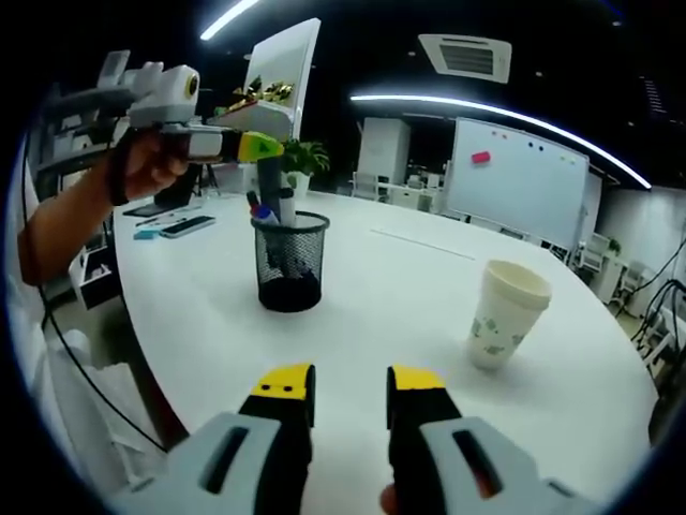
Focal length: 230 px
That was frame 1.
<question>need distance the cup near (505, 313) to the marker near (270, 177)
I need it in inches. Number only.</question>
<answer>9.9</answer>
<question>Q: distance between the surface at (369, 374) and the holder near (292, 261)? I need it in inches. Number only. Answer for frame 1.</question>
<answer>5.2</answer>
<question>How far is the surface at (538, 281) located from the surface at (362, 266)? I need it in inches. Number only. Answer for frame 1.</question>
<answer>11.0</answer>
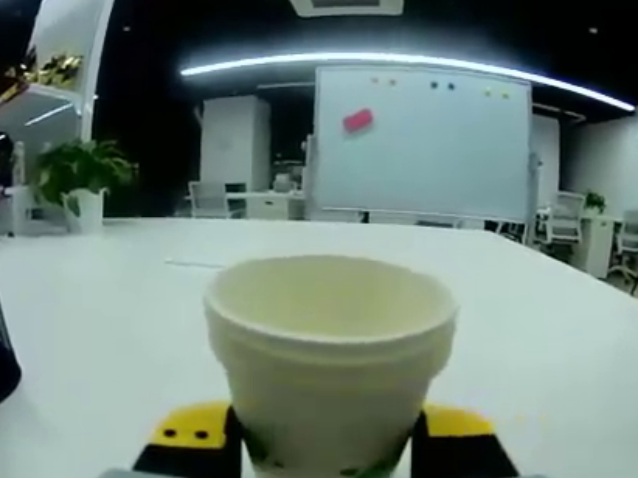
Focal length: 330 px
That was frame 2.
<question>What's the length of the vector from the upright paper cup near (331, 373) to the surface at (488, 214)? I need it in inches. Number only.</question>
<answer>50.6</answer>
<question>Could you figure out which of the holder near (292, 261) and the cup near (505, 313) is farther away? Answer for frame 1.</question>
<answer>holder</answer>
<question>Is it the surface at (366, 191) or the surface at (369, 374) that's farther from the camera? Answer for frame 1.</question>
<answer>surface at (366, 191)</answer>
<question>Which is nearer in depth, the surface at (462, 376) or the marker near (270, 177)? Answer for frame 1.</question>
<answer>surface at (462, 376)</answer>
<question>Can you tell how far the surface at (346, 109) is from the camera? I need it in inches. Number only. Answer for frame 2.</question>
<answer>47.7</answer>
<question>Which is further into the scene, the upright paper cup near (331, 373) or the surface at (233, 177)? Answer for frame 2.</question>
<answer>surface at (233, 177)</answer>
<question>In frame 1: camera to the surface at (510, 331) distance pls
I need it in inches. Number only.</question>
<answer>6.0</answer>
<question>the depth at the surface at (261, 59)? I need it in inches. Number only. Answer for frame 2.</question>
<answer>150.5</answer>
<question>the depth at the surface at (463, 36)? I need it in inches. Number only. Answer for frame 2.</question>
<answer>116.7</answer>
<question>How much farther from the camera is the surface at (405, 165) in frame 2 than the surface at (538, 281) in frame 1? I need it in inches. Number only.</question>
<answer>40.7</answer>
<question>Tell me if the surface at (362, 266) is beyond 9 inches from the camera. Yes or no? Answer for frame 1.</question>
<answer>Yes.</answer>
